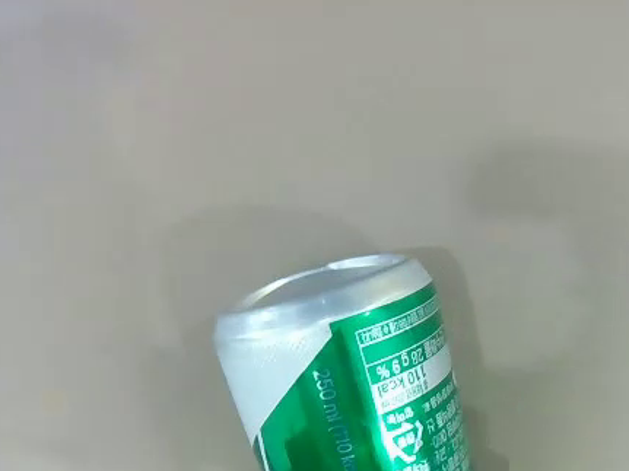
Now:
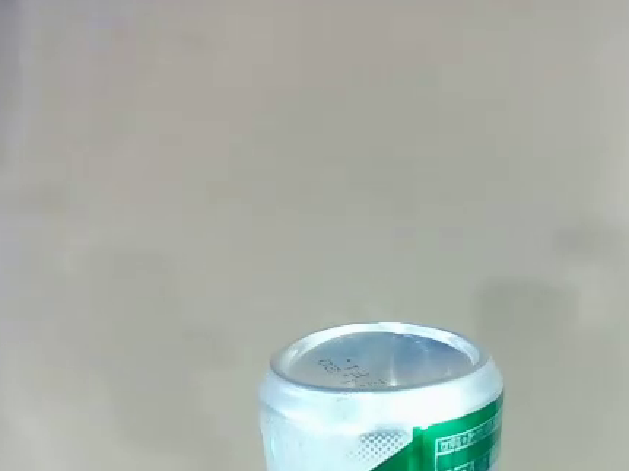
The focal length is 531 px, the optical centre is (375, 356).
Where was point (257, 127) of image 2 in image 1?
[29, 19]
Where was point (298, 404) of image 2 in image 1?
moved
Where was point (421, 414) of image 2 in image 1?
moved
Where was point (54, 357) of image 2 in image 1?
out of view
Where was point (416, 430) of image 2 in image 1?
moved
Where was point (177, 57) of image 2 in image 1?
out of view
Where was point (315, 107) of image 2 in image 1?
out of view
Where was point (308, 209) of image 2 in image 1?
[77, 171]
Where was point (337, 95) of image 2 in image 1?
out of view
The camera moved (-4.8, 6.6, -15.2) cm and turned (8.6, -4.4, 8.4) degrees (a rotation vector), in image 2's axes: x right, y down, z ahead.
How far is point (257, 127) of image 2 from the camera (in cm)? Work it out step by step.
Match in image 1: (29, 19)
Lens distortion: too large to triangulate
Depth ≈ 30.4 cm
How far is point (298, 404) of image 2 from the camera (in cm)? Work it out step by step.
Match in image 1: it moved, so can't triangulate
Depth ≈ 9.6 cm
